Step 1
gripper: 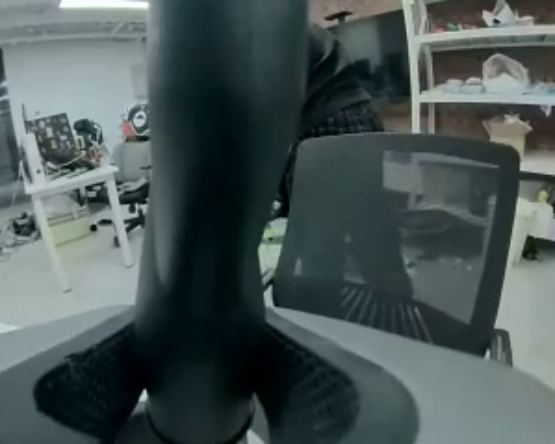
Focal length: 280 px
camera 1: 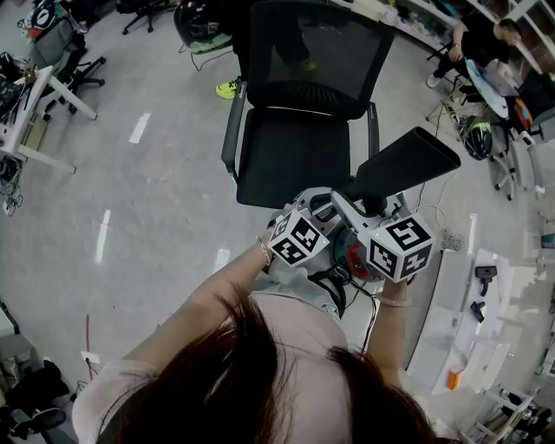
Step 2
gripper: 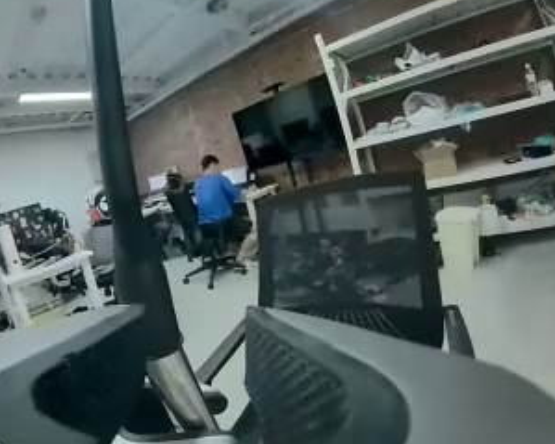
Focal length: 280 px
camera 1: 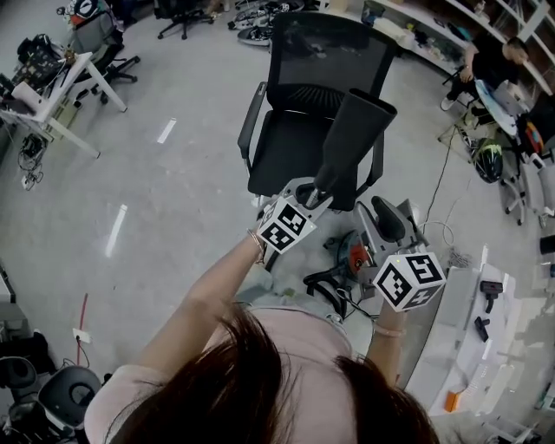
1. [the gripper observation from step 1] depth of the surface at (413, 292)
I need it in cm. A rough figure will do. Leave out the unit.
62
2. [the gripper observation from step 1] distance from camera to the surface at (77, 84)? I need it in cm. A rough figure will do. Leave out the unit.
385
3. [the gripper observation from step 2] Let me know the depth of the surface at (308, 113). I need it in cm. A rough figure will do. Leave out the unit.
275
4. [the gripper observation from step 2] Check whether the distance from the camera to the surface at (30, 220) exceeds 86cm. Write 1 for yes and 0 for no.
1
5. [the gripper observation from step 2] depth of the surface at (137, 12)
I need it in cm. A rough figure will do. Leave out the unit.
220
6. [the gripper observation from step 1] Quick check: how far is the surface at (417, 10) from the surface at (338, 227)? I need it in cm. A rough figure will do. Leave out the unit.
236
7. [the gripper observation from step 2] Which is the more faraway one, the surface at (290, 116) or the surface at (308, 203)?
surface at (290, 116)
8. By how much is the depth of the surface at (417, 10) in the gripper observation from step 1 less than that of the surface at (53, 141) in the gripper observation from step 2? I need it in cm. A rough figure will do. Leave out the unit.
219
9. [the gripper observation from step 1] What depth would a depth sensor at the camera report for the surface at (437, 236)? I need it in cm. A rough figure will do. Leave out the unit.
59
